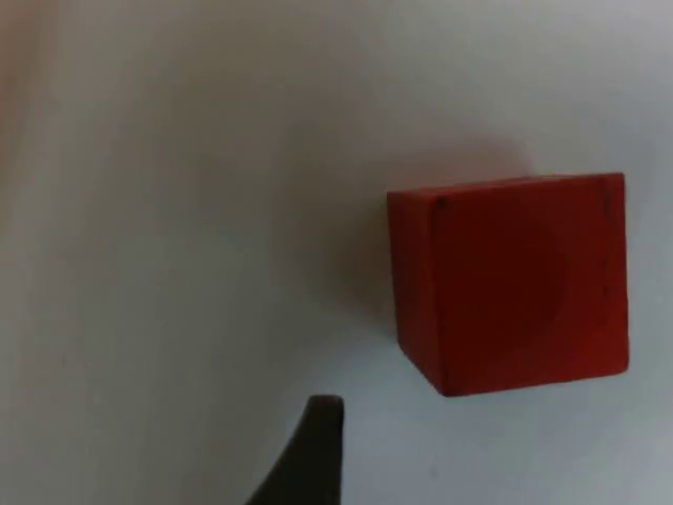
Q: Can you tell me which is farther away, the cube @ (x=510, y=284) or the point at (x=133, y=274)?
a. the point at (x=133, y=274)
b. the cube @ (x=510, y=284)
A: a.
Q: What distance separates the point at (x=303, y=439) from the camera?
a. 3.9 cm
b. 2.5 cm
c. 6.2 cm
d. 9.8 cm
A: d.
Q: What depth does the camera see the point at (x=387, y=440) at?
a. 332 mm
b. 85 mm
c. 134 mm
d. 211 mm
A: d.
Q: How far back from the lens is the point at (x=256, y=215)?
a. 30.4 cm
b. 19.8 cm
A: b.
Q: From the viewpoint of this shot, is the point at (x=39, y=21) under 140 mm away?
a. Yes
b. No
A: b.
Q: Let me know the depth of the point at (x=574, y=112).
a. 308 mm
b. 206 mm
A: b.
